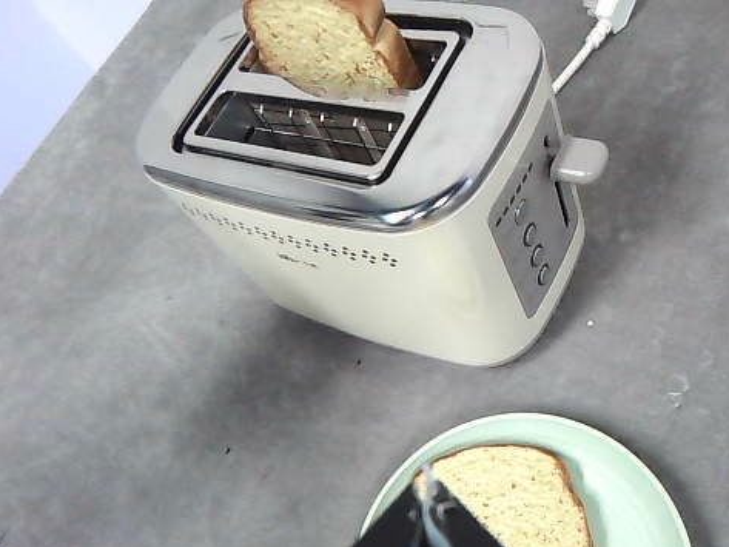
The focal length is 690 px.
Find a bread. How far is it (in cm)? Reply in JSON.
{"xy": [333, 46], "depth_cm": 40.3}
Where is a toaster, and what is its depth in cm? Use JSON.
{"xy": [409, 219], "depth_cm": 34.2}
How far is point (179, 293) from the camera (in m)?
0.633
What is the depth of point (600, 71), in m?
0.585
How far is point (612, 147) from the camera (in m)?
0.545
